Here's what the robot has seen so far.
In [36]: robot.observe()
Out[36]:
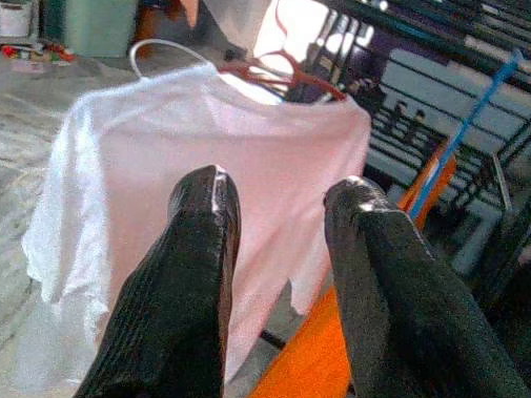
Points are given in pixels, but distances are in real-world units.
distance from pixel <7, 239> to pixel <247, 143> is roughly 0.92 metres
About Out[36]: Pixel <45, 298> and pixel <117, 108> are 0.21 metres apart.
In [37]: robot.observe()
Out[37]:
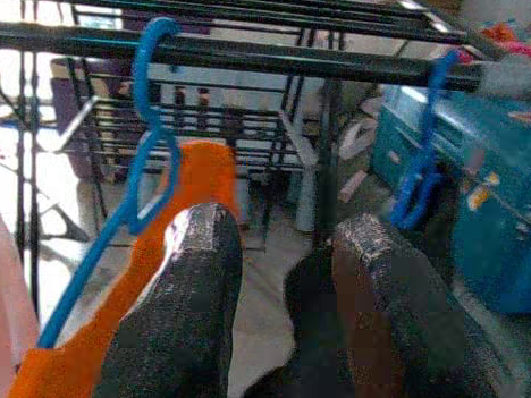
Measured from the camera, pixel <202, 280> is 0.07 metres away.
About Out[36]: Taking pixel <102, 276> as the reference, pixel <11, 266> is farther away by 0.61 metres.
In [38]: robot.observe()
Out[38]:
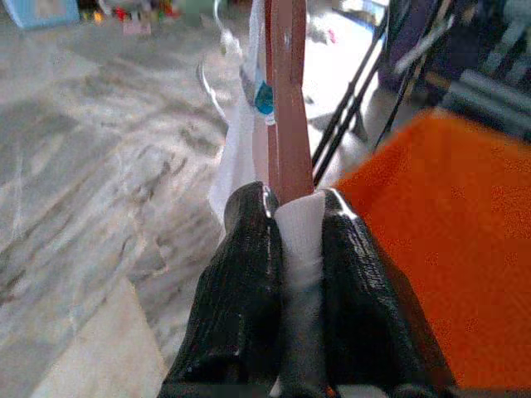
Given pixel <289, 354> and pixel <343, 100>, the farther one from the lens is pixel <343, 100>.
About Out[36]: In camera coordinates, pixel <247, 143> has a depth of 0.45 metres.
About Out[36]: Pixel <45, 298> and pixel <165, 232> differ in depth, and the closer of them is pixel <165, 232>.
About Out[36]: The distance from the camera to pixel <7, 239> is 1.08 metres.
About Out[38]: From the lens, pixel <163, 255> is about 0.93 metres away.
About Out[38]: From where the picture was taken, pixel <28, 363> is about 0.73 metres away.
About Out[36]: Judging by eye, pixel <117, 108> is 0.36 metres from the camera.
